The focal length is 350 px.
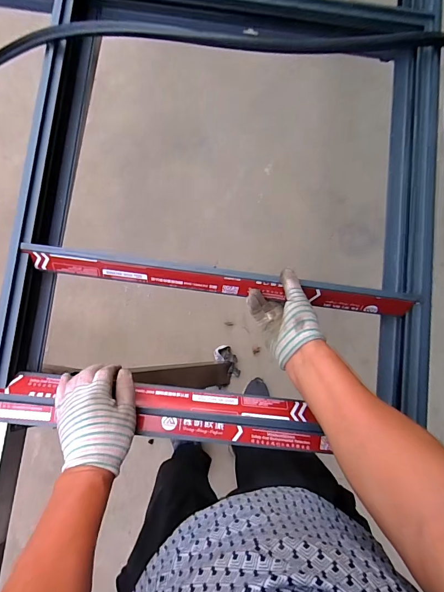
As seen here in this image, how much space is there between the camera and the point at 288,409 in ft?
1.747

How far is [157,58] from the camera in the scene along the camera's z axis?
1.277m

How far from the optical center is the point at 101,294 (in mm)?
1290

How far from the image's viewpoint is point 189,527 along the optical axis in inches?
17.22

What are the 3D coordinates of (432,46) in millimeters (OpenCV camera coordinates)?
(350, -415, 580)

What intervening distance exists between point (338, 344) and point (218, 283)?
1.086 m

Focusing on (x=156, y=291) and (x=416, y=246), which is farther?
(x=156, y=291)

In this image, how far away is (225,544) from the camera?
344 mm

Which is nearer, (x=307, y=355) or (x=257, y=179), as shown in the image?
(x=307, y=355)

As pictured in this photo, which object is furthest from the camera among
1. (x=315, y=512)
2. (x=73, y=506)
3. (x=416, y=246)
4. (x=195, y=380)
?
(x=195, y=380)

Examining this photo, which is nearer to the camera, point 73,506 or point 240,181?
point 73,506

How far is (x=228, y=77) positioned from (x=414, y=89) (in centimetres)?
84.5

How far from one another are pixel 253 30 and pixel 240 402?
0.659 metres

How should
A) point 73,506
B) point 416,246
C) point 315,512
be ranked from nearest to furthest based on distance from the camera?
point 73,506, point 315,512, point 416,246

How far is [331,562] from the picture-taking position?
1.001ft

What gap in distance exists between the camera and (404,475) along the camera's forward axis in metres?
0.322

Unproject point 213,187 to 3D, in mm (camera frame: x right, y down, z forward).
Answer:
(-32, -423, 1356)

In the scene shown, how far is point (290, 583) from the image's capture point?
10.52 inches

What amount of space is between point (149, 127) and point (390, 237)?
1.076m

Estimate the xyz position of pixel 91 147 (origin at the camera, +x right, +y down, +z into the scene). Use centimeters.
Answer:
(-49.4, -56.3, 132.1)

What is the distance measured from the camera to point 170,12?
633mm

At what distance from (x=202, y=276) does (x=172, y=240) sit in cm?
88.3

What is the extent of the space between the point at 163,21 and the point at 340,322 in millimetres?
1196
